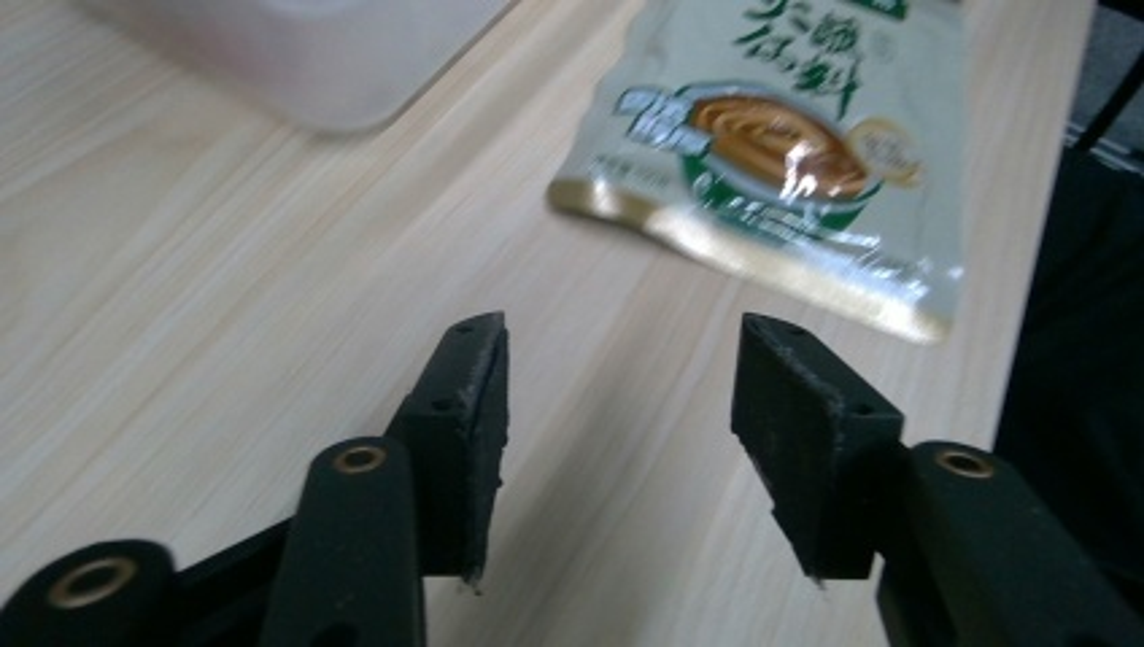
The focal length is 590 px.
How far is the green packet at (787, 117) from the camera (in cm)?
20.1
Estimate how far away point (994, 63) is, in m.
0.232
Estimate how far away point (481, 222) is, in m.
0.173
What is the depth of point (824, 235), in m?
0.176
